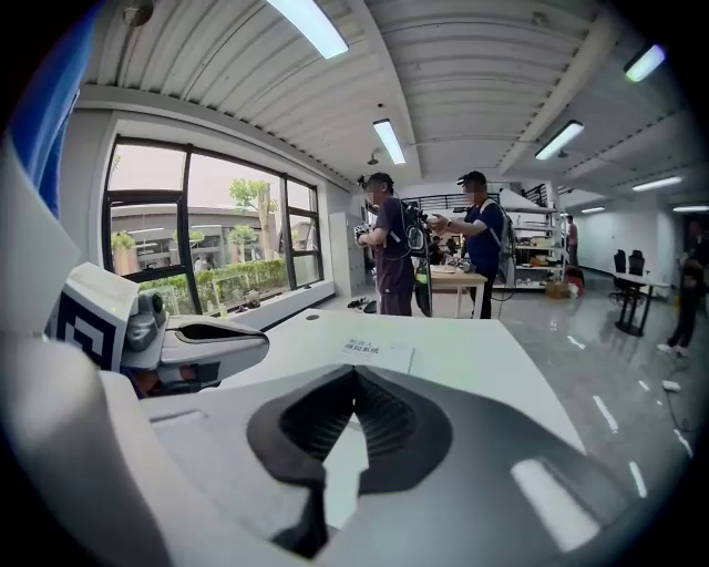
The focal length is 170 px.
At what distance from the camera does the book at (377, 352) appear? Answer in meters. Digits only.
0.40
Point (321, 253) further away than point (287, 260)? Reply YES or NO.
YES
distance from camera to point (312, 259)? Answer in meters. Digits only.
3.63
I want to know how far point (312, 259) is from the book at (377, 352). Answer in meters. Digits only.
3.46
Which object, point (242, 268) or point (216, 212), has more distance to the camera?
point (242, 268)
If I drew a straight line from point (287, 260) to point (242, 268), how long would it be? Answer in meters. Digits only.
0.86
